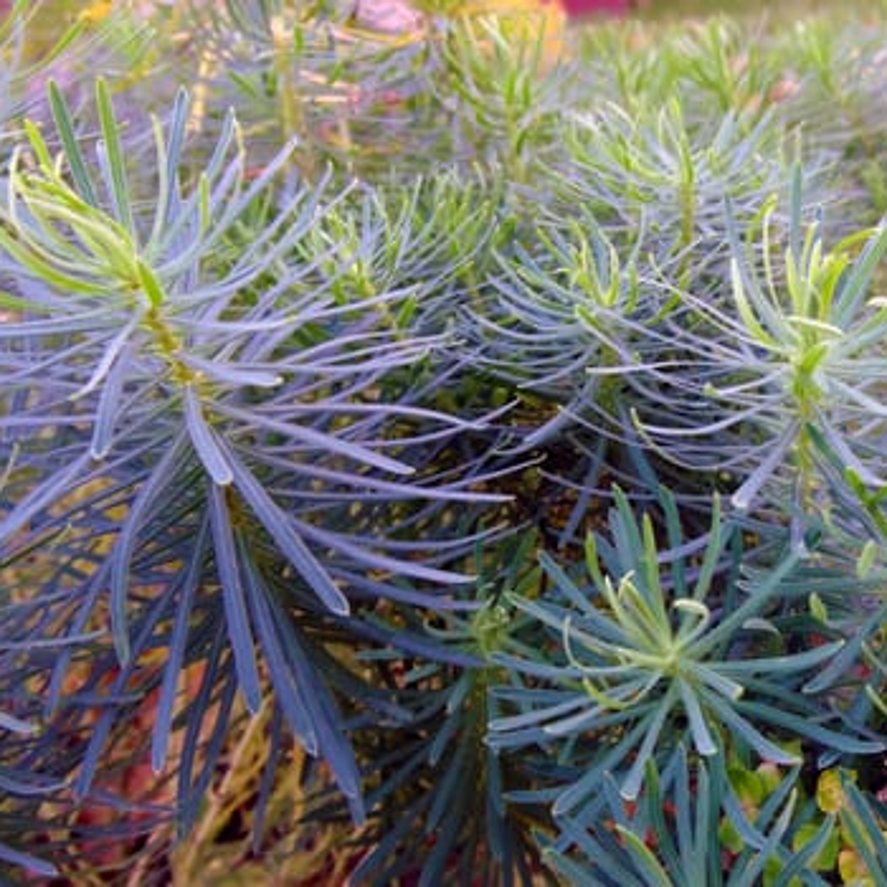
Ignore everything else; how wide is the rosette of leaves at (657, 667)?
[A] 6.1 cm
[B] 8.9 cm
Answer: A
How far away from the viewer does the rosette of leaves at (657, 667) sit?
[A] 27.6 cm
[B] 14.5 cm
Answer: A
